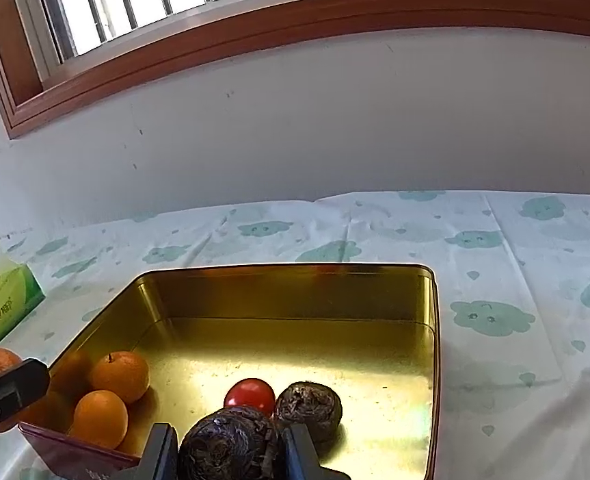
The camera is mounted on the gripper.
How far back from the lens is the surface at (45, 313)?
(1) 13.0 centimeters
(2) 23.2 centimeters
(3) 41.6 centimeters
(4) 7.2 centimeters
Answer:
3
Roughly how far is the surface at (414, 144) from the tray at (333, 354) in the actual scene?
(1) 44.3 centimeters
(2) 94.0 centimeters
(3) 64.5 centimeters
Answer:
1
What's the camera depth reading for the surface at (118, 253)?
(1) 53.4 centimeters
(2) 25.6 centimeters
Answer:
1
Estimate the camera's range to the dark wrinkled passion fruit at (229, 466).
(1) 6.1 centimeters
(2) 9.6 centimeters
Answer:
2
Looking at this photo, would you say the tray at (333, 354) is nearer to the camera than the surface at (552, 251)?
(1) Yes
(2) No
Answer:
1
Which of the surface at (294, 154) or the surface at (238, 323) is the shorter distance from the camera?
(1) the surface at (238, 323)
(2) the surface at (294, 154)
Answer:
1
